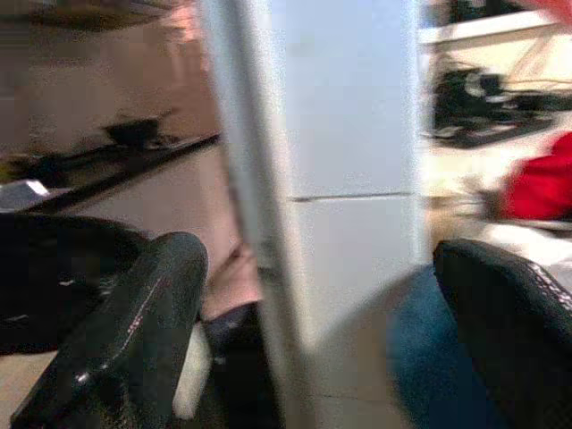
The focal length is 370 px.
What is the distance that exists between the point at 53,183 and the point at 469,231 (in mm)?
911

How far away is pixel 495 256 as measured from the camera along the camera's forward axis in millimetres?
80

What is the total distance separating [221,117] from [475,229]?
256 mm

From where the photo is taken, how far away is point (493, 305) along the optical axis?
75 mm

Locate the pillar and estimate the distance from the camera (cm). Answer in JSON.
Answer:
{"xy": [349, 179], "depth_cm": 34.6}

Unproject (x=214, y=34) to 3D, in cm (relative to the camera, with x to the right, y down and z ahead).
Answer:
(-6.3, -15.0, 30.3)

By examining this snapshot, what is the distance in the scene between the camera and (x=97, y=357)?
0.06 m

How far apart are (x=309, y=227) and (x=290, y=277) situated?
6.4 cm

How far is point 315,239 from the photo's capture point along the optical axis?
382 mm

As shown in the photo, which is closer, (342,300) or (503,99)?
(342,300)

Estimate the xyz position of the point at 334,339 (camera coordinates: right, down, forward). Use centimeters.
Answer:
(5.3, 14.6, 42.3)

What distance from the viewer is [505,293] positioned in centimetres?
7.1

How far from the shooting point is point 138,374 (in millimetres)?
60

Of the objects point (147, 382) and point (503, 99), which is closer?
point (147, 382)

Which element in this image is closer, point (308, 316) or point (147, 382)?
point (147, 382)

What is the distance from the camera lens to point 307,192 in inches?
14.22

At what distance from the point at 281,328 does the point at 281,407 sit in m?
0.14

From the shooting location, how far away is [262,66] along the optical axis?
31.4 centimetres
